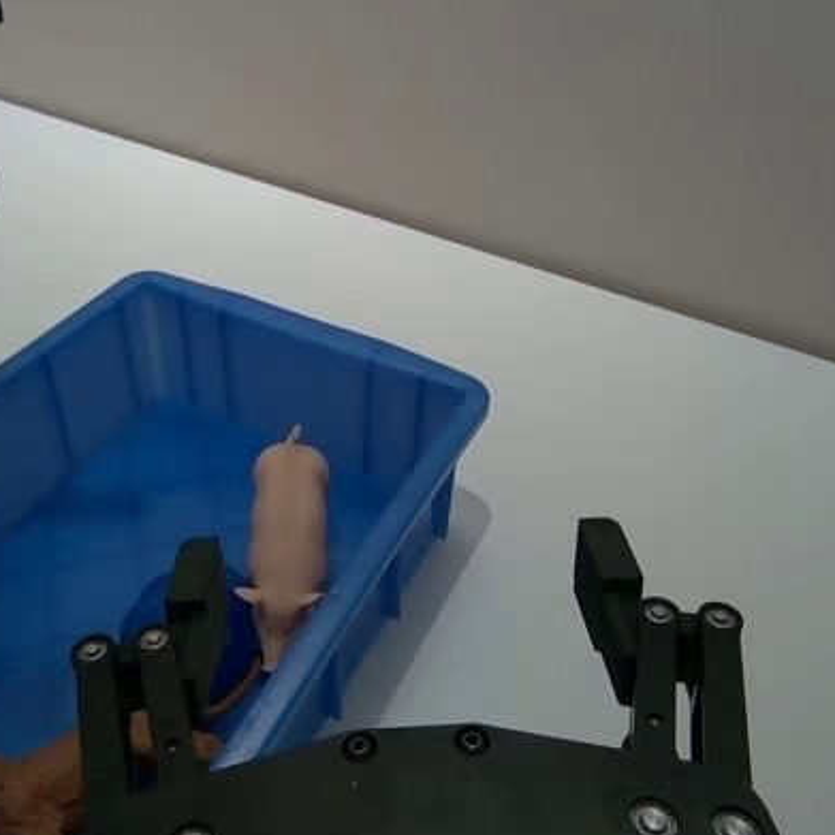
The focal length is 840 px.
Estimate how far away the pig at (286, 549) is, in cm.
28.8
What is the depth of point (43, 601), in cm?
32.1
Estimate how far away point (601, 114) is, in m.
0.476
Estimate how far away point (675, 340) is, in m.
0.482
